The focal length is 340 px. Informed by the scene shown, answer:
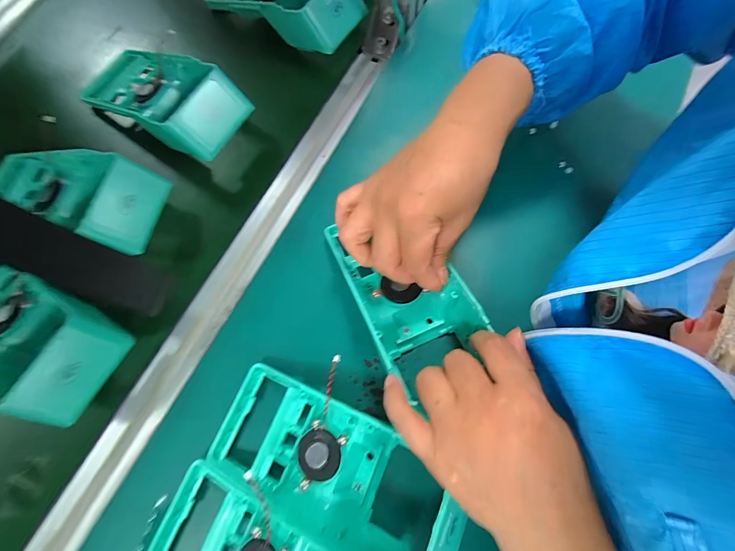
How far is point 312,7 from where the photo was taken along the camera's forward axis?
339mm

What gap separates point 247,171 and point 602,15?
31.1 cm

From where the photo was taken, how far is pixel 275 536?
23.4cm

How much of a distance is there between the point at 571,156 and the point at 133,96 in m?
0.451

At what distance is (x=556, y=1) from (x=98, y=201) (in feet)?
1.183

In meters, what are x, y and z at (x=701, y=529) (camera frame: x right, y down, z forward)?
(0.133, 0.102, 0.136)

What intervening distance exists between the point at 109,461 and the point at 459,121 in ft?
1.224

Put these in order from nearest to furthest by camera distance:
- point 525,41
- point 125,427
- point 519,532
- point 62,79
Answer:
point 519,532 → point 525,41 → point 125,427 → point 62,79

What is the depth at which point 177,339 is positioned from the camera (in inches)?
11.76

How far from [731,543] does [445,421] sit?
4.57 inches

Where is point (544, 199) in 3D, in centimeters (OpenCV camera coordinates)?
(17.3, -7.4, 33.3)

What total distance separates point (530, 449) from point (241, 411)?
205 millimetres

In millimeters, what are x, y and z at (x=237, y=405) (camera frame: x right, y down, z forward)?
(-104, 104, 272)

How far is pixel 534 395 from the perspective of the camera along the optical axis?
0.618 feet

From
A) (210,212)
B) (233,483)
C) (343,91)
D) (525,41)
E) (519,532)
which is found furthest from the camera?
(343,91)

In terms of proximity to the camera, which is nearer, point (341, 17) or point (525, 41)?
point (525, 41)

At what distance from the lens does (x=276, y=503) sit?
234 mm

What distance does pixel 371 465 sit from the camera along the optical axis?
10.21 inches

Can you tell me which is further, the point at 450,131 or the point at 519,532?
the point at 450,131

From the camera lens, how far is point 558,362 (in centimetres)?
20.9

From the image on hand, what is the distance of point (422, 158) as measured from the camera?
0.229 m

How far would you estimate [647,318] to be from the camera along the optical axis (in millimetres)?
202

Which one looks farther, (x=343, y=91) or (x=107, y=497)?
(x=343, y=91)
